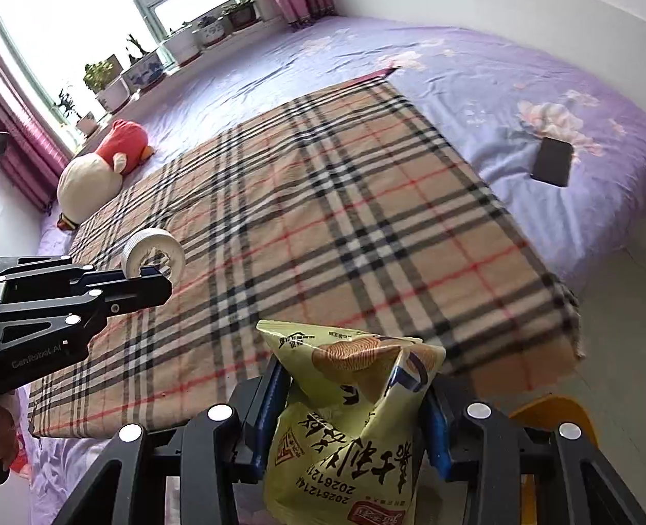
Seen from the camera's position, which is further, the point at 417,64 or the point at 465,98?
the point at 417,64

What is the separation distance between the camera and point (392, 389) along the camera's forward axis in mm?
79

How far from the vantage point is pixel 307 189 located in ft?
0.849

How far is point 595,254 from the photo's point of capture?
0.375 m

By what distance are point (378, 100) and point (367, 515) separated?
1.192ft

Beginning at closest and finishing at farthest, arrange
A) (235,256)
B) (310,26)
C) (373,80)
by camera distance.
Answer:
1. (235,256)
2. (373,80)
3. (310,26)

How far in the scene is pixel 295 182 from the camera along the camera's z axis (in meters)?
0.271

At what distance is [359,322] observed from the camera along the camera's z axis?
17.4cm

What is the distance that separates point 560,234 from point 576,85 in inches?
22.69

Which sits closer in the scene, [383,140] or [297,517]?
[297,517]

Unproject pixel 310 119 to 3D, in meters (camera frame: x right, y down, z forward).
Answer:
(-0.017, -0.166, 0.342)

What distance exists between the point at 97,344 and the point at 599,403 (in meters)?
1.099

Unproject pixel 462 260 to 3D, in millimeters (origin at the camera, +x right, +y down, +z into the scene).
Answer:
(82, -2, 174)

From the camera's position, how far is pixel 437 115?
676 mm

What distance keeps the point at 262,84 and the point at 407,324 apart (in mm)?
1312

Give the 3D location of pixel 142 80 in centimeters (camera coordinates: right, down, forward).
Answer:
(-102.1, -100.4, 133.2)

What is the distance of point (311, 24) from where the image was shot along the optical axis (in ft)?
4.788

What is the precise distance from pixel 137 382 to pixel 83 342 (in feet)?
0.393

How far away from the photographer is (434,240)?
189mm

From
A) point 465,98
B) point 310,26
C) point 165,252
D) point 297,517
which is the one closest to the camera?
point 297,517

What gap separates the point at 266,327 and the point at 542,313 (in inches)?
5.47

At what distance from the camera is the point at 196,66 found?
1.458 m

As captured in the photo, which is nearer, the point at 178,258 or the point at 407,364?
the point at 407,364
